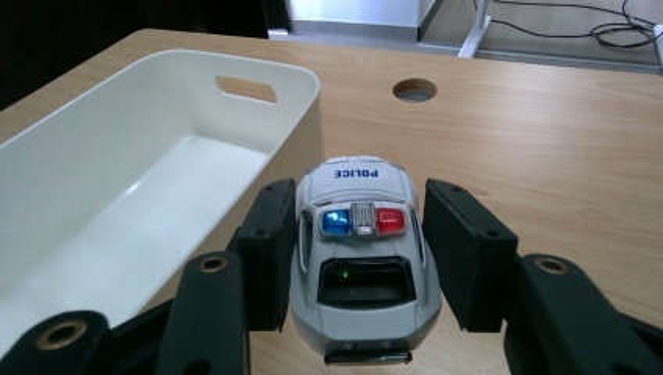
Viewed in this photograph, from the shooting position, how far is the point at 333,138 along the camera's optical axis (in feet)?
1.145

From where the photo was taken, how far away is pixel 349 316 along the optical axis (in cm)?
6.9

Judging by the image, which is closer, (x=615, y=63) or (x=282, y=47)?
(x=282, y=47)

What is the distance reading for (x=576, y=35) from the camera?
152.4 centimetres

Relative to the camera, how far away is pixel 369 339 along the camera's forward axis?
6.7 centimetres

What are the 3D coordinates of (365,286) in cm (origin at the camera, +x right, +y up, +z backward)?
(0.7, -2.2, -7.4)

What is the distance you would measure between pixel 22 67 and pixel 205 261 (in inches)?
55.79

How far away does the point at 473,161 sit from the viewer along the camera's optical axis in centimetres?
30.4

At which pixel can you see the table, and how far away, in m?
(548, 147), 0.303 m

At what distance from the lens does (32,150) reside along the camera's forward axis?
262 mm

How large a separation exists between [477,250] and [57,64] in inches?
58.69

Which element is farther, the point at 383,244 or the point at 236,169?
the point at 236,169

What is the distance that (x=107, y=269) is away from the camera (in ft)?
0.900

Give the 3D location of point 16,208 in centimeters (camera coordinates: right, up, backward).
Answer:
(-24.2, -1.7, -26.0)

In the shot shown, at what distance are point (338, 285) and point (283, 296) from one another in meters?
0.014

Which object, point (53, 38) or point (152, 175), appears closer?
point (152, 175)

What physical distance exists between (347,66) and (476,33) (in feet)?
4.707

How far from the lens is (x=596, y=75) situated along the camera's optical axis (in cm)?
36.3
